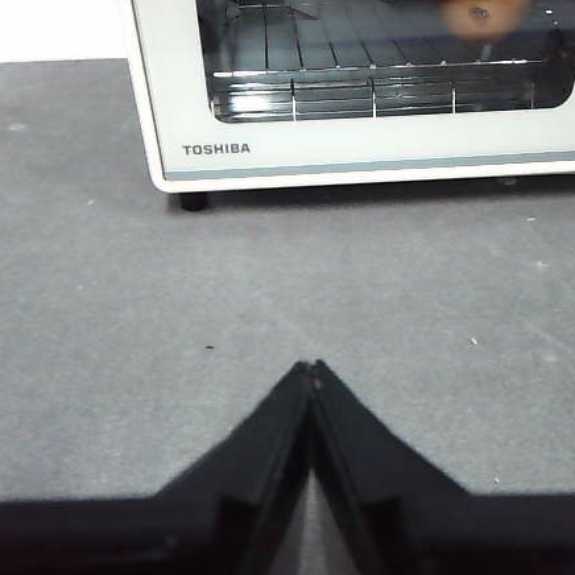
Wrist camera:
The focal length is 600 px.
The cream-white toaster oven at (405, 145): how far in front of the fingers, along the direction the hand points in meters?
0.274
Check the distance from my fingertips to the small round orange-brown potato at (483, 4). [meters]
0.288
The gripper must shift which way to line up with the cream-white toaster oven at (405, 145), left or right?
right
How much up or down, in tool terms, separates the jaws' aim from the cream-white toaster oven at (405, 145) in meters? Use signs: + is up.
+0.006
